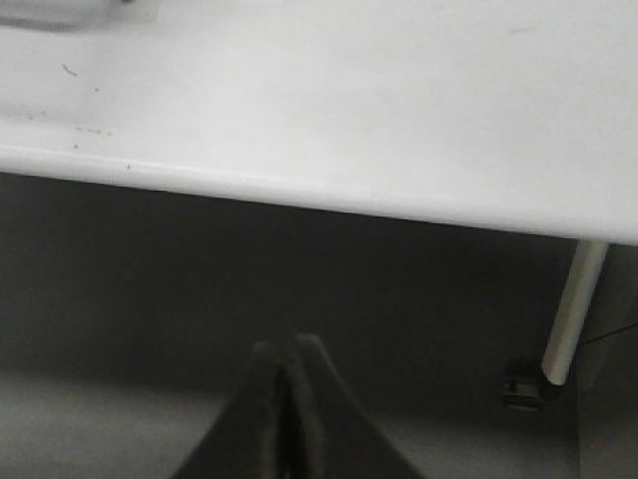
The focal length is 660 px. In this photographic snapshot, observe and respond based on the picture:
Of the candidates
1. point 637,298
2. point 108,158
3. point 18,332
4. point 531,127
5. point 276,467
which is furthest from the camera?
point 18,332

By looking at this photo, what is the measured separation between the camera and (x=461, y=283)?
1.136 metres

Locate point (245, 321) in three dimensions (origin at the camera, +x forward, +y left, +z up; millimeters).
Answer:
(1094, 121, -134)

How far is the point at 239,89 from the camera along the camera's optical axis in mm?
388

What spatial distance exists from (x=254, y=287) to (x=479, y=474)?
0.448m

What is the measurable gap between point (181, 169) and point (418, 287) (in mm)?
807

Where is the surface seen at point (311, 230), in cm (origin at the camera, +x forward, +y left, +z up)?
(113.8, 1.3, 1.5)

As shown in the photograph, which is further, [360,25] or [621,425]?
[621,425]

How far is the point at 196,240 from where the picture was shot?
1.117m

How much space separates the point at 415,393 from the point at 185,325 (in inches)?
15.12

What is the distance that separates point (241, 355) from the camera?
108.1cm

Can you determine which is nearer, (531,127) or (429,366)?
(531,127)

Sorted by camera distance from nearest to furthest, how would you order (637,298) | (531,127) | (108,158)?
1. (108,158)
2. (531,127)
3. (637,298)

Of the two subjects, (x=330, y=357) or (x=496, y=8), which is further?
(x=330, y=357)

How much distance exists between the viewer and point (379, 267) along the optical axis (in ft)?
3.724

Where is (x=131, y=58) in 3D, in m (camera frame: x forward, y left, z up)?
(0.387, 0.111, 0.107)

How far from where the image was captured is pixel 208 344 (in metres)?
1.081

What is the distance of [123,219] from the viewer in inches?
43.84

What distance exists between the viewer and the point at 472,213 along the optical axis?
1.249 ft

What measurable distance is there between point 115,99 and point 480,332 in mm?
862

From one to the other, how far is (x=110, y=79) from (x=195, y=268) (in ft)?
2.440

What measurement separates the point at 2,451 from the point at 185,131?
2.769 feet

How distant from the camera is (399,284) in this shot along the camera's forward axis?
1.129 m
